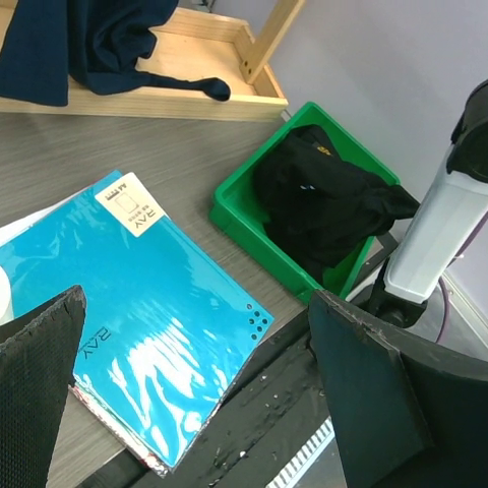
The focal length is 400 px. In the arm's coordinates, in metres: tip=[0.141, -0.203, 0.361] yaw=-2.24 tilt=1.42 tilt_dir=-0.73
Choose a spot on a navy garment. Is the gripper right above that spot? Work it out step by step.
Navy garment: at (39, 66)
Spot straight below the gripper: (80, 415)
Gap right in the image ≈ -0.110 m
Gap up in the image ≈ 0.300 m
Image right, in the arm's axes = (cos(yaw), sin(yaw)) = (cos(-2.24), sin(-2.24)) = (-0.620, -0.784)
Image up, in the arm's axes = (-sin(yaw), cos(yaw)) = (0.784, -0.620)
Move = gap right × image right + gap up × image up = -0.110 × (-0.620, -0.784) + 0.300 × (0.784, -0.620) = (0.303, -0.100) m
Goal = tip + move = (0.141, -0.203) + (0.303, -0.100) = (0.444, -0.303) m
Distance to move = √(0.303² + (-0.100)²) = 0.319 m
Lined up (within 0.02 m)? 0.319 ≥ 0.02, so no
